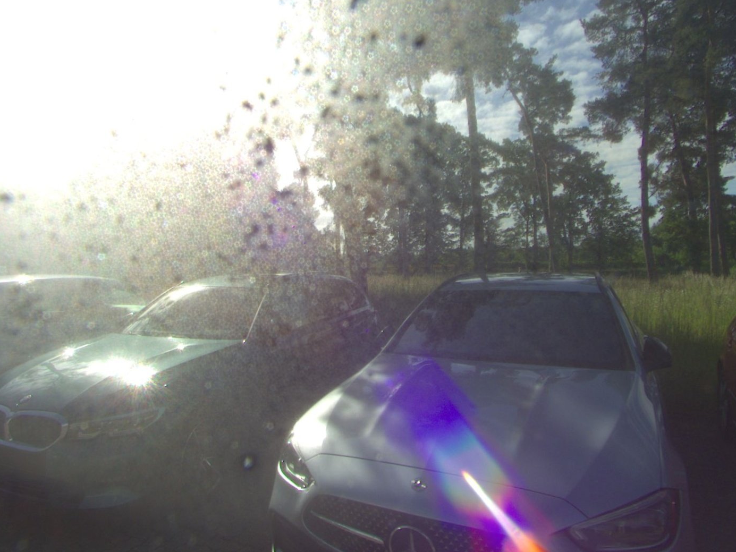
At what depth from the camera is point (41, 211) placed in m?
32.2

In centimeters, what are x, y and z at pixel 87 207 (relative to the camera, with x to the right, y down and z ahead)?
(-1620, -381, 2892)

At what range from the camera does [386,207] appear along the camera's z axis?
1329cm

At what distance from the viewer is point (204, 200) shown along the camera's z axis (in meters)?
23.6

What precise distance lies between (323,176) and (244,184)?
1409 cm

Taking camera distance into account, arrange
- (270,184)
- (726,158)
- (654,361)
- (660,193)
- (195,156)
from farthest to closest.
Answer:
(660,193) > (726,158) > (270,184) > (195,156) > (654,361)

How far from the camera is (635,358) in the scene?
303cm

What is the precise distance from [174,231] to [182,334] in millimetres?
21784

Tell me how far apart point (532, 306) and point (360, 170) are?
6644 mm

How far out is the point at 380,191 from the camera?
1315 cm

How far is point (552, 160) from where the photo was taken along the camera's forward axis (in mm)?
53175

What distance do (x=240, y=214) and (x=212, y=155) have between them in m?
16.3

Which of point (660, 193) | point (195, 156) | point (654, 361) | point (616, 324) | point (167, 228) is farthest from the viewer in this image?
point (660, 193)

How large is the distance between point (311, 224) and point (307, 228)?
0.08 m

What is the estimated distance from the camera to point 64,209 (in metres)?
27.0

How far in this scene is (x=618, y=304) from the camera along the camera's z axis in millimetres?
3444

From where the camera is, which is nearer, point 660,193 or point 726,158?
point 726,158

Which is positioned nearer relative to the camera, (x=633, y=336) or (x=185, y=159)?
(x=633, y=336)

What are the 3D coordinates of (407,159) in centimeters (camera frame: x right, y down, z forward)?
(83, -245, 1150)

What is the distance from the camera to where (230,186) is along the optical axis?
2280 centimetres

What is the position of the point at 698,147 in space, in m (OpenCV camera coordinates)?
(28.56, -10.75, 48.00)

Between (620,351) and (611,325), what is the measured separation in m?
0.16

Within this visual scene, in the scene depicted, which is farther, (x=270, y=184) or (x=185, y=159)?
(x=270, y=184)
